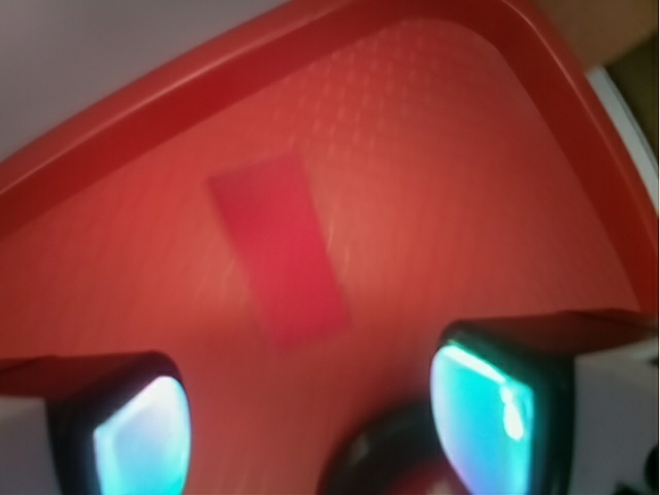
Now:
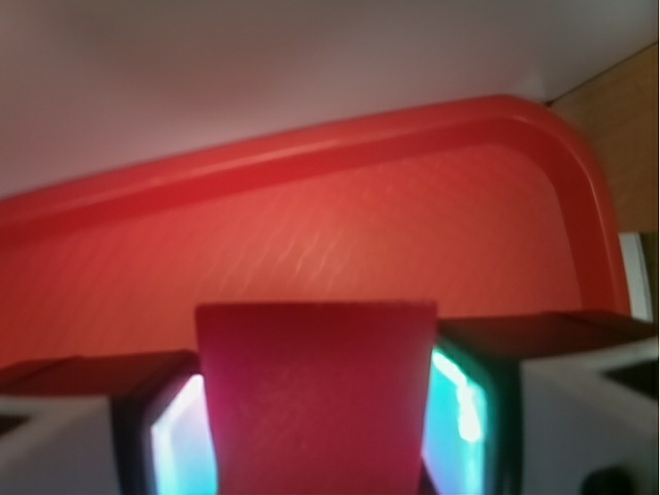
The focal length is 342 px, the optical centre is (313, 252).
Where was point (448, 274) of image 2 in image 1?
[391, 178]
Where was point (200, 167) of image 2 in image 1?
[63, 141]
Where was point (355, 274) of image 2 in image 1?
[280, 209]
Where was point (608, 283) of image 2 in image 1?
[585, 129]
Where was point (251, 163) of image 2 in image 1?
[116, 117]
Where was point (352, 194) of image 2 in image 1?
[249, 119]
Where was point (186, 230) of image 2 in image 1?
[75, 218]
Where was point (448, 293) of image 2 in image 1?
[397, 199]
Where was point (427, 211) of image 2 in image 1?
[344, 113]
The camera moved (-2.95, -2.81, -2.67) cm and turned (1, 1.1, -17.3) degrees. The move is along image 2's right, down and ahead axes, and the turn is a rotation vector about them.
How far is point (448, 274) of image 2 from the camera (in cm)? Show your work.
Match in image 1: (391, 178)
Lens distortion: small
Corrected for the turn = (391, 178) rotated by (-1, -1.1, 17.3) degrees = (401, 210)
Shift in y = 210 - 274 = -64 px
Pixels from centre = 210 - 252 = -42 px
Depth = (focal length * move down - pixels from centre * move ahead) / shift = (342 * (-2.81) - (-42) * (-2.67)) / (-64) = (-961.02 - 112.14) / (-64) = -1073.16 / (-64) = 16.8 cm
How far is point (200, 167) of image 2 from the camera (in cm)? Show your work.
Match in image 1: (63, 141)
Lens distortion: too large to triangulate
Estimated depth: about 14.3 cm
